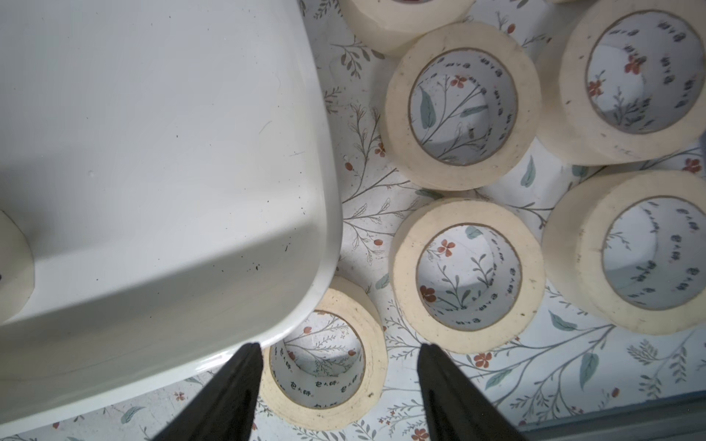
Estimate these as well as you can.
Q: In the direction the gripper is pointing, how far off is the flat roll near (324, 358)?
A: 0.098 m
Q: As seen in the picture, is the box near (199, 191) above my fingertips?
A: yes
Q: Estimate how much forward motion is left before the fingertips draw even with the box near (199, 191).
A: 0.159 m
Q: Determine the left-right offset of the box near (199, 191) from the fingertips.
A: 0.140 m to the left
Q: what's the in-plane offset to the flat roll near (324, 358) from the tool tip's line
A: 0.020 m to the left; 0.138 m down
